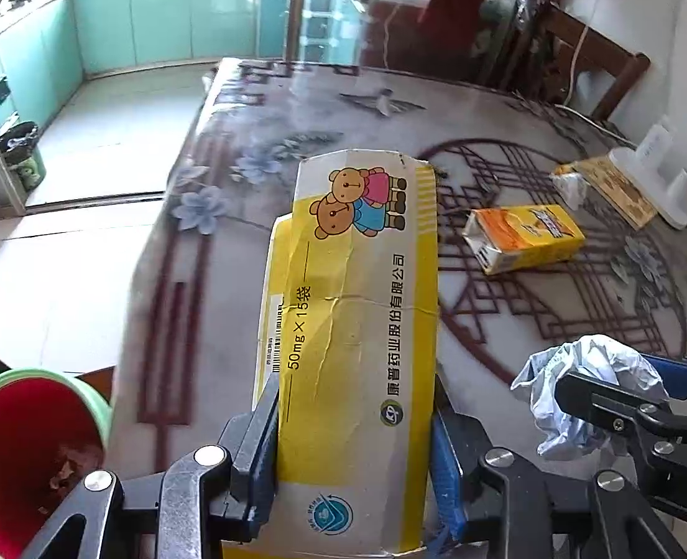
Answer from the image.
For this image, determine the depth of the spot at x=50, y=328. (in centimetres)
The depth of the spot at x=50, y=328 is 99.7 centimetres.
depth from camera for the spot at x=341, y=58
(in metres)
From where the picture was taken, the spot at x=341, y=58 is about 1.082 metres away.
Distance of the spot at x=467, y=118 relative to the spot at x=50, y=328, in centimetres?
distance from the spot at x=50, y=328 to the spot at x=467, y=118 is roughly 132.2 centimetres
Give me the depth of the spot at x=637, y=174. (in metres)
The distance from the camera to the spot at x=637, y=174 is 0.543 metres.
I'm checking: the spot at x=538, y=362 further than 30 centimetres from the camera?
no
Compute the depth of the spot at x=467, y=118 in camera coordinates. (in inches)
The camera sees the spot at x=467, y=118 at a depth of 21.8 inches.
